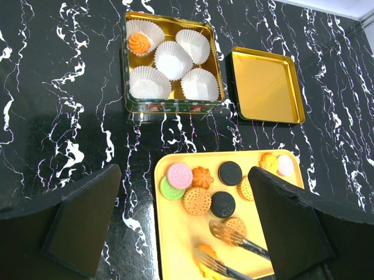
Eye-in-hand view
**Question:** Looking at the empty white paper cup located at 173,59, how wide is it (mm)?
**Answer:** Roughly 67 millimeters.

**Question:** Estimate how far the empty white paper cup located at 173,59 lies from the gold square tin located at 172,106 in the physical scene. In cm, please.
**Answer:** Roughly 10.0 centimeters.

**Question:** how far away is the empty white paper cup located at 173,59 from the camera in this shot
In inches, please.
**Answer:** Roughly 16.9 inches.

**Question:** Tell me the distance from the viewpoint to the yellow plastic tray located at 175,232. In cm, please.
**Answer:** Roughly 36.6 centimeters.

